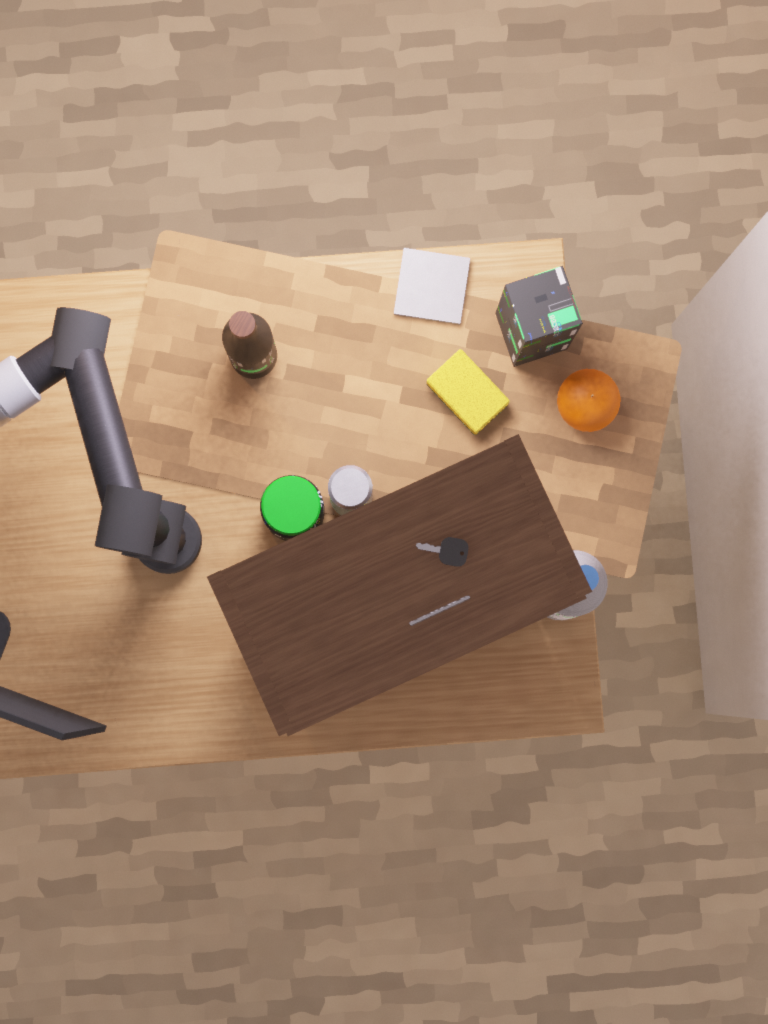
The depth at the tile seen at (431, 286) is 257 centimeters.
Measured from the camera, the spot at pixel (500, 858) is 333 centimeters away.
The distance from the jar seen at (291, 506) to the tile seen at (431, 286) is 34 centimeters.
The 3D distance between the bottle seen at (249, 345) and the box seen at (538, 316) comes to 34 centimeters.
